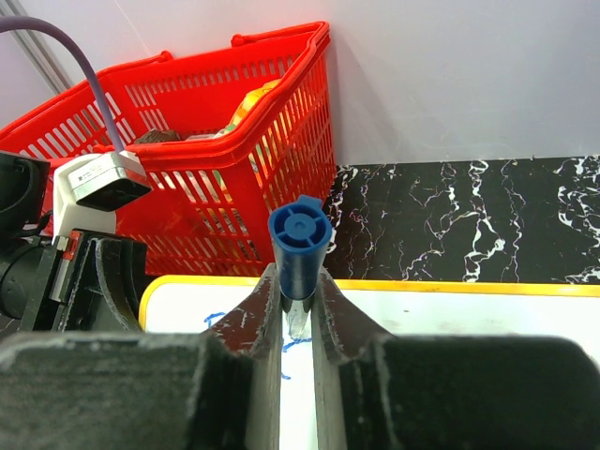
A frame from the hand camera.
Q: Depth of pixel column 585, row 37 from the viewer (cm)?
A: 43.0 cm
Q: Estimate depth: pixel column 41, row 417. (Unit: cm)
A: 3.0 cm
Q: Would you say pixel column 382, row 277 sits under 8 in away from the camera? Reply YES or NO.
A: NO
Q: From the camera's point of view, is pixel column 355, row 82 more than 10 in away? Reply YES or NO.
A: YES
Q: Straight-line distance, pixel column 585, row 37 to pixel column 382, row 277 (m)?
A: 0.370 m
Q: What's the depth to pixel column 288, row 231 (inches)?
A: 3.0 in
